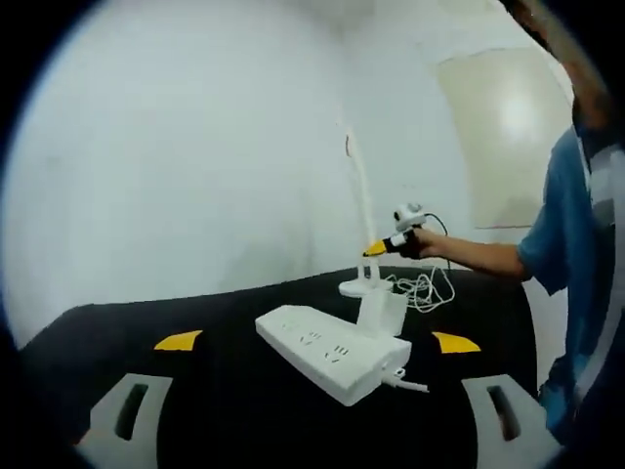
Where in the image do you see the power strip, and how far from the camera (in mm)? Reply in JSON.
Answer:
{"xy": [327, 350], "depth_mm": 190}

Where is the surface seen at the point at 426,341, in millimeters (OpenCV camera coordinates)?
(147, 138, 228)

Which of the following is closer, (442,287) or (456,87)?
(442,287)

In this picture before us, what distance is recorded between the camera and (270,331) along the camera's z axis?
25.5 centimetres

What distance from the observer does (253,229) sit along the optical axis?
0.635m

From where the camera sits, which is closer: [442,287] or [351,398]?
[351,398]

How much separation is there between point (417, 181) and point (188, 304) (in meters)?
0.886

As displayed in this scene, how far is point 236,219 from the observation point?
1.967 ft

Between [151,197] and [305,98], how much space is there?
0.746 m

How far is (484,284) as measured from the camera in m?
0.396

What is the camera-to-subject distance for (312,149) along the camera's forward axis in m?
0.792

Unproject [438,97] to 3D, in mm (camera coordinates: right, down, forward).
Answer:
(500, -586, 591)

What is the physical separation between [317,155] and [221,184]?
1.390 ft

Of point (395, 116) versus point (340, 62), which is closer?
point (395, 116)

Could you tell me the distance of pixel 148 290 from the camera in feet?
1.364

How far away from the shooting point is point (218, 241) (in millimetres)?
561

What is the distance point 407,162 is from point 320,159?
36.9 cm

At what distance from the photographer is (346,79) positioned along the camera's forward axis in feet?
3.128
